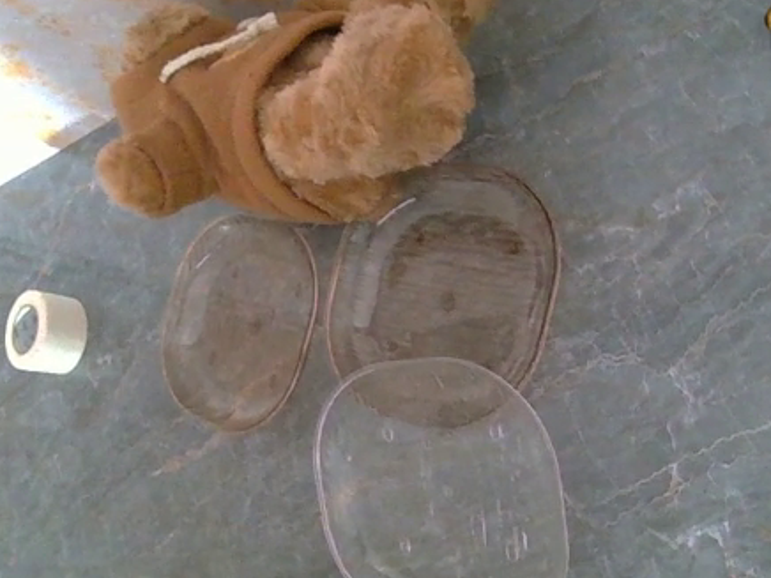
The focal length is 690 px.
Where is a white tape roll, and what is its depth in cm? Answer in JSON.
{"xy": [45, 333], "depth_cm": 55.9}
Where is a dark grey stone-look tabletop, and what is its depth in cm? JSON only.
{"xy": [713, 306], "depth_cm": 31.2}
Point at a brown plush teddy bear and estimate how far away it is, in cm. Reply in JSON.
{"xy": [305, 92], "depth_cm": 32.3}
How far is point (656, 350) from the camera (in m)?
0.324
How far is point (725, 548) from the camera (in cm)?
29.8
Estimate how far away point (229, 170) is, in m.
0.381
